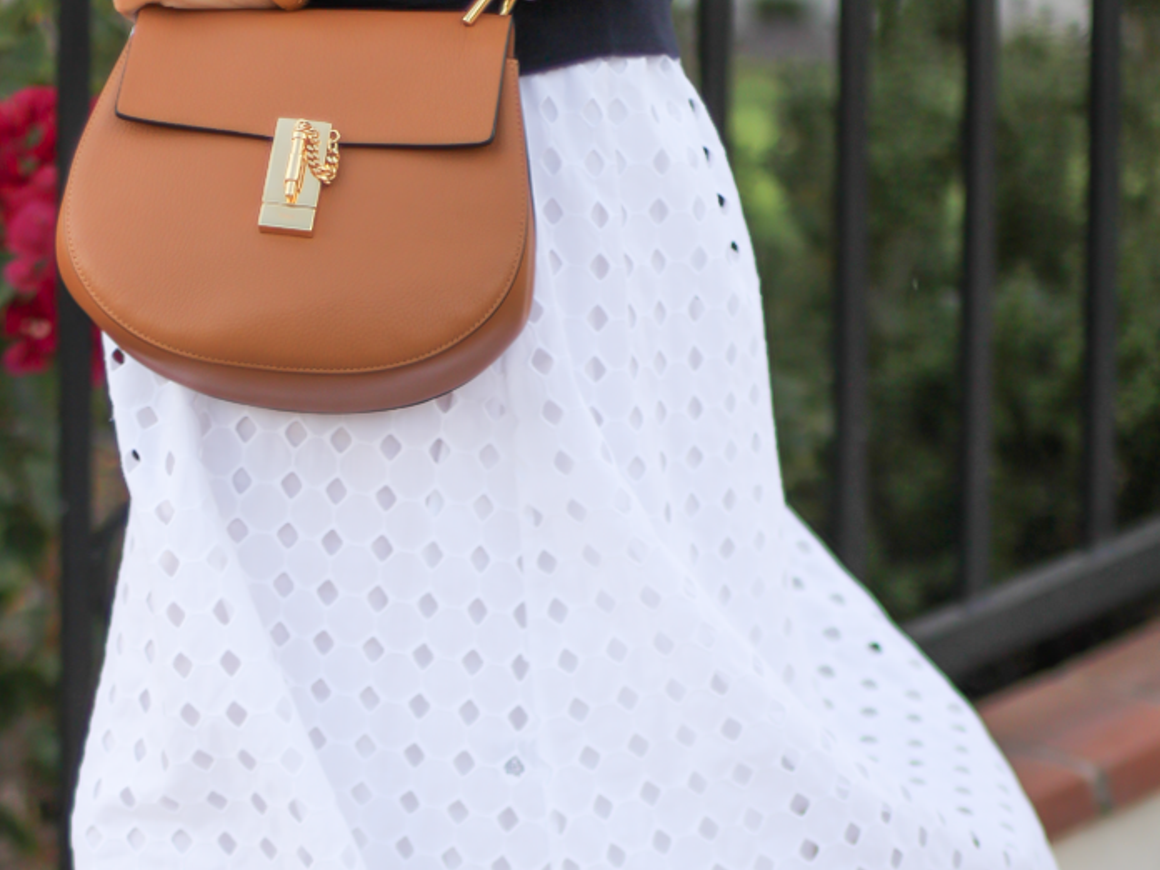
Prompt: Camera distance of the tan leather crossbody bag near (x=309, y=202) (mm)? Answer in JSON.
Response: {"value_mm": 1392}

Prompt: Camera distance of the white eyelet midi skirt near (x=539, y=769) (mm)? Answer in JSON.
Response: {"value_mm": 1512}

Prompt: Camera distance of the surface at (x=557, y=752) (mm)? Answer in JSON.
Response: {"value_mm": 1510}

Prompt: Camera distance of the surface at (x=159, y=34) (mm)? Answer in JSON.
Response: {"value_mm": 1437}

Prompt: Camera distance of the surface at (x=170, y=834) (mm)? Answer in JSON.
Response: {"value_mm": 1497}

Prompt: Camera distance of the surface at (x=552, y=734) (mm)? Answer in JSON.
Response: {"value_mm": 1509}

